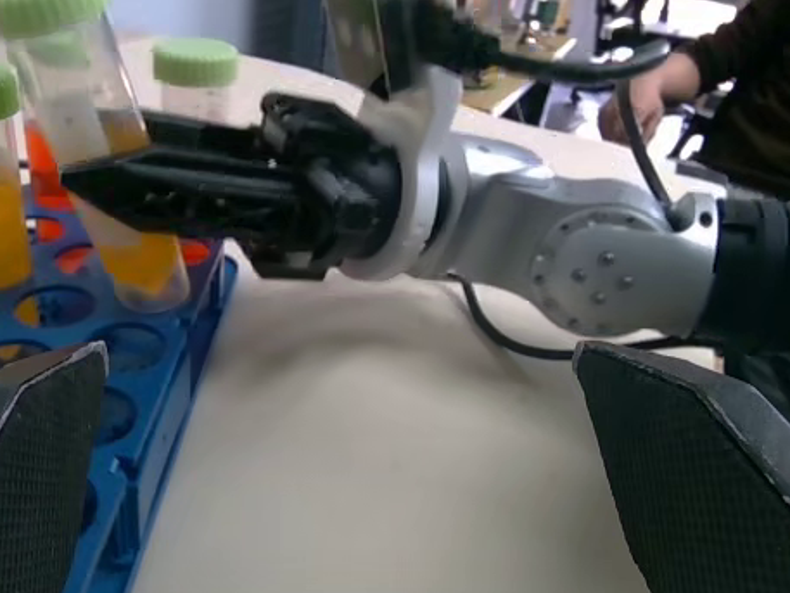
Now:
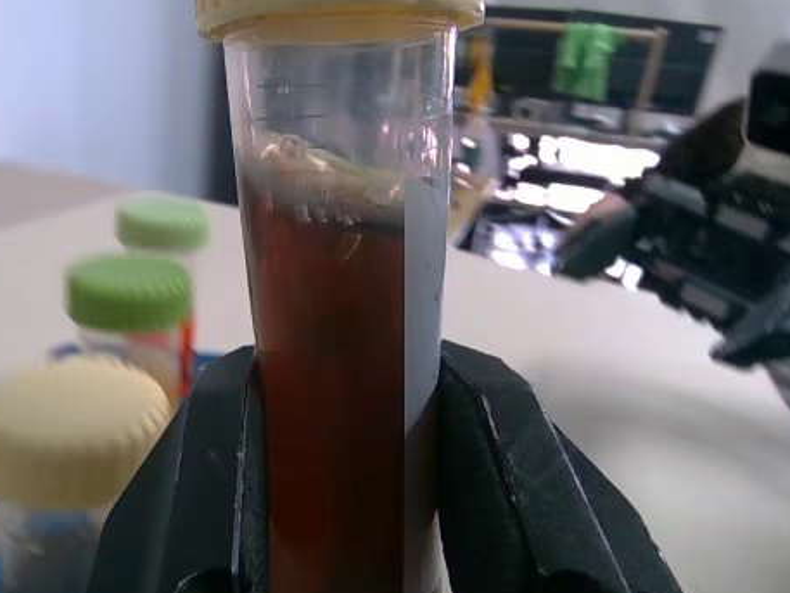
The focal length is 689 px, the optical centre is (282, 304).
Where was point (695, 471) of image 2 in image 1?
hidden
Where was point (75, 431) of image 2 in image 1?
out of view
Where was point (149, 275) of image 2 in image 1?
out of view
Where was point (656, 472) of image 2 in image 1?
hidden
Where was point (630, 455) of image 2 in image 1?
hidden
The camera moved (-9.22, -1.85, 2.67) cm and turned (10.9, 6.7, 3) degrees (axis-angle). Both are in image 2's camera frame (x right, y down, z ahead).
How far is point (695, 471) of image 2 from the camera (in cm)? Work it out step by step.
Match in image 1: hidden, so can't triangulate
Depth by eye ≈ 34.8 cm
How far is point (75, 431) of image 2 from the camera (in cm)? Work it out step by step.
Match in image 1: out of view, so can't triangulate
Depth by eye ≈ 11.7 cm
